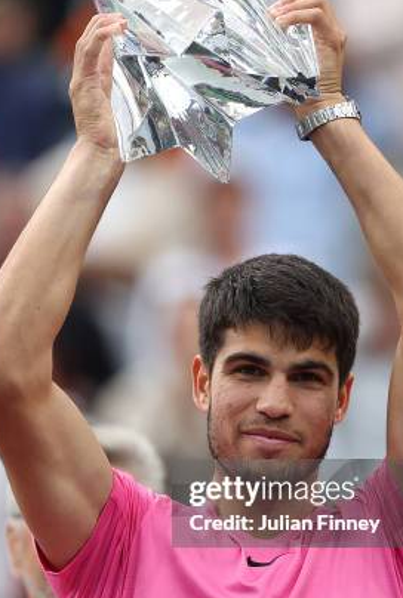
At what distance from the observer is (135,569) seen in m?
6.03

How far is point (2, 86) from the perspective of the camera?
17.0 meters

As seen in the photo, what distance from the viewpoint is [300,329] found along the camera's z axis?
244 inches

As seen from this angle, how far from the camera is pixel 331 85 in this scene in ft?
20.2

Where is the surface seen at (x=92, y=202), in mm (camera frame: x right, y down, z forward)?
(-180, -161, 5990)

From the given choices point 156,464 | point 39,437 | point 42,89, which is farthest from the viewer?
point 42,89

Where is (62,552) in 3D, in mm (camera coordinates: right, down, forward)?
(-229, 420, 5981)

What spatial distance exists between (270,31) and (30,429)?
769mm

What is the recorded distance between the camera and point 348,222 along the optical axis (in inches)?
632

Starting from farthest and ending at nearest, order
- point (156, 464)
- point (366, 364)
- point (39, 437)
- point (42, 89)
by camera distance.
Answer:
point (42, 89) > point (366, 364) > point (156, 464) > point (39, 437)

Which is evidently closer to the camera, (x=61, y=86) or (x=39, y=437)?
(x=39, y=437)

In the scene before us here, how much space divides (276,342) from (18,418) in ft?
1.84

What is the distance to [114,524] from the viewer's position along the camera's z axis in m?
6.06

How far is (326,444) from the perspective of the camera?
6124mm

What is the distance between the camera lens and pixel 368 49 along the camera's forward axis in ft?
57.3

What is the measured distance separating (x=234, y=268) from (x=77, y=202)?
66 cm

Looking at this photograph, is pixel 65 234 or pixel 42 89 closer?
pixel 65 234

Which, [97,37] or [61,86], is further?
[61,86]

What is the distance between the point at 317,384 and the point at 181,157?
403 inches

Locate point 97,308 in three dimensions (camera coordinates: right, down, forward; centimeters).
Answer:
(-46, 4, 1591)

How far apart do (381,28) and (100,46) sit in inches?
450

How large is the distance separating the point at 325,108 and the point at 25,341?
0.68 meters

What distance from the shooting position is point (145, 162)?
643 inches
